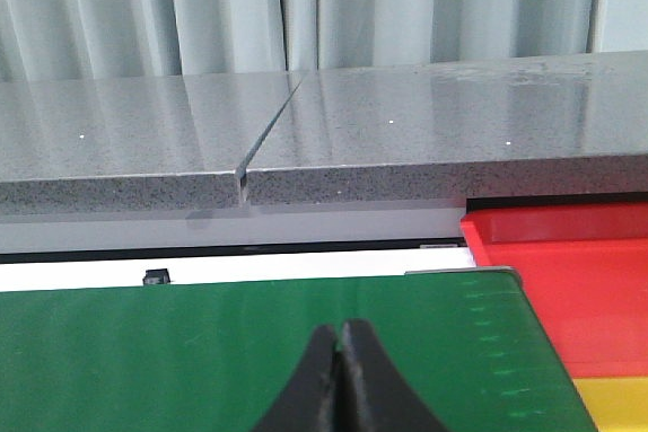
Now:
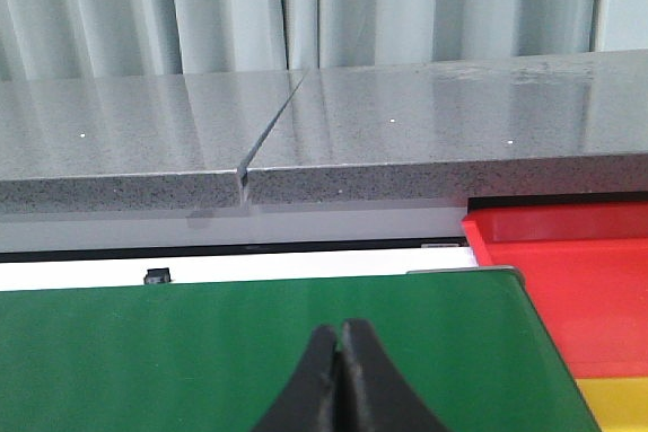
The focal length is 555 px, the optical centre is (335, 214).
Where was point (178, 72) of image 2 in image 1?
[178, 73]
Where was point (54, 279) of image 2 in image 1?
[54, 280]
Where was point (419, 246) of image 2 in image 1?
[418, 247]
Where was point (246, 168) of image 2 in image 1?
[245, 169]
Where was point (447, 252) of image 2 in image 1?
[446, 252]
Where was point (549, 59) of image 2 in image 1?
[547, 60]
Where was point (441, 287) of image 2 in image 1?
[440, 287]
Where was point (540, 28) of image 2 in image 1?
[538, 29]
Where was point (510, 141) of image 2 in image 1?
[508, 142]
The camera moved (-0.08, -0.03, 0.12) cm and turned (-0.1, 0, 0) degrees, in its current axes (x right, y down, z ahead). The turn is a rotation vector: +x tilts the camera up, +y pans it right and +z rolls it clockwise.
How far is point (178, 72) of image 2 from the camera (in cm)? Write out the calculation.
Match in image 1: (178, 73)
Lens distortion: small
Without the rotation = (178, 73) rotated by (0.1, 0, 0) degrees = (178, 72)
Disparity in x = 178 - 178 = 0 px, too small to triangulate
Depth by eye ≈ 115.5 cm
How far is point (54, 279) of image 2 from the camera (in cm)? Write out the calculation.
Match in image 1: (54, 280)
Lens distortion: small
Without the rotation = (54, 280) rotated by (0.1, 0, 0) degrees = (54, 279)
Disparity in x = 54 - 54 = 0 px, too small to triangulate
Depth by eye ≈ 56.2 cm
